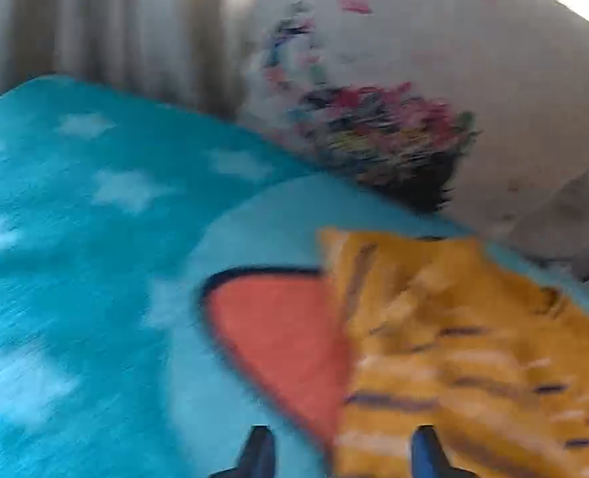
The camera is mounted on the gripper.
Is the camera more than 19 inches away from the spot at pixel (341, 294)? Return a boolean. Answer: False
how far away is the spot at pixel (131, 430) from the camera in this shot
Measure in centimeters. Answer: The spot at pixel (131, 430) sits about 17.2 centimeters away.
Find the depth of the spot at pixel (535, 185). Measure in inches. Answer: 14.1 inches.
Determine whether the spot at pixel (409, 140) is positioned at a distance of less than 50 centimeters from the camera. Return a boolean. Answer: True
